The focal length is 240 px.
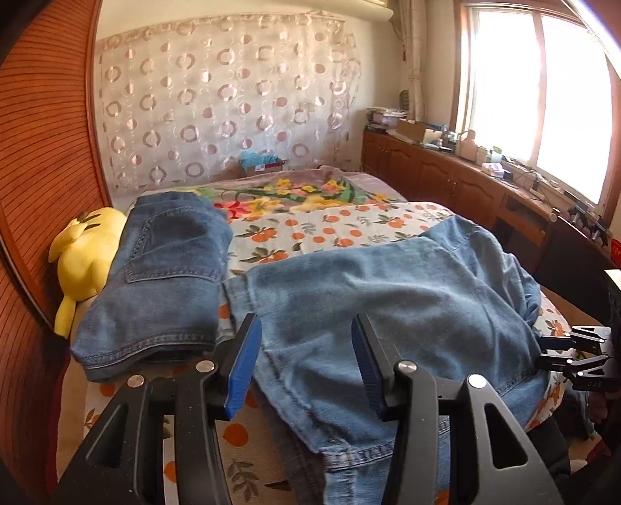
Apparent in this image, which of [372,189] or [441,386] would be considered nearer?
[441,386]

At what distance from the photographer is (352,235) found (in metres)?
0.366

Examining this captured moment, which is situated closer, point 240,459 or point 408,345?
point 240,459

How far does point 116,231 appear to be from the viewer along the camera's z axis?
53.2 centimetres

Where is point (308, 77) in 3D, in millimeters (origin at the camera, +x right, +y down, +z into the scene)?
(-5, -1402, 1580)

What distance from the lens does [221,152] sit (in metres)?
1.715

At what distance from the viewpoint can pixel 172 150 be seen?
1.530 m

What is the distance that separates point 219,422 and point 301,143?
204.2cm

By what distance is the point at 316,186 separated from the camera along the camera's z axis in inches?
48.79

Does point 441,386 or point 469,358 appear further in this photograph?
point 469,358

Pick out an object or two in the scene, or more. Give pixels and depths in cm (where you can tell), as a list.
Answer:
- orange-print bed sheet (332, 229): 37.5 cm
- low wooden cabinet (450, 182): 132.6 cm
- yellow plush toy (82, 261)
- ribbed wooden panel (36, 194)

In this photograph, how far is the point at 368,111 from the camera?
6.112 feet

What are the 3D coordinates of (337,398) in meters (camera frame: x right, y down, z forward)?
(0.019, 0.098, 0.142)

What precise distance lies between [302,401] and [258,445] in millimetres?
51

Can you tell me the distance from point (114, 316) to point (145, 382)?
0.455ft

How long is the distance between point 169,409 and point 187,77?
1.974m

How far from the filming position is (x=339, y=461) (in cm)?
10.4

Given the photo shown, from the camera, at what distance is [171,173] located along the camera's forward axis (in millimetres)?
1623
